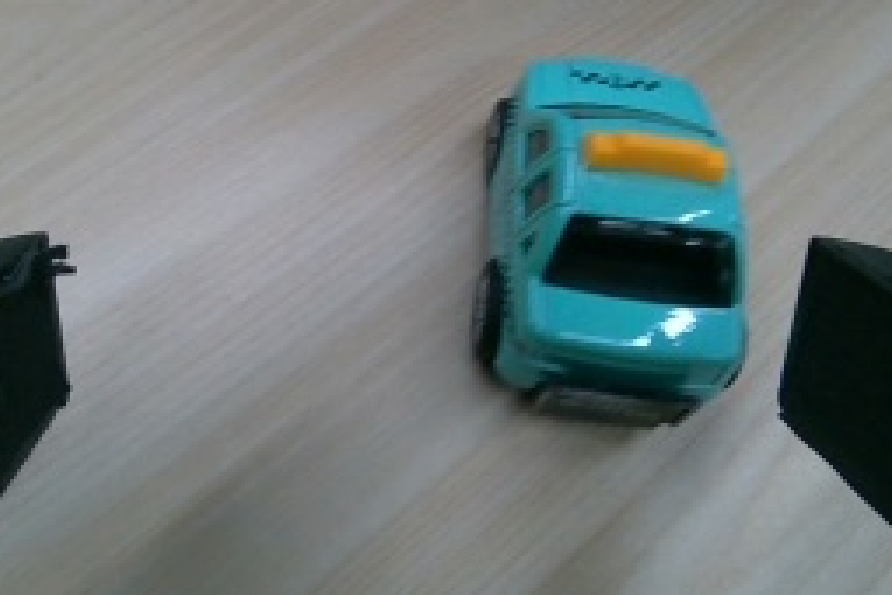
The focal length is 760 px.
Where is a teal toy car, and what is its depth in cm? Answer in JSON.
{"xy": [606, 302], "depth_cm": 11.6}
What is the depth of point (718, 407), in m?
0.132
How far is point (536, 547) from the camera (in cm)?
12.0
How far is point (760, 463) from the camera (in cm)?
12.7
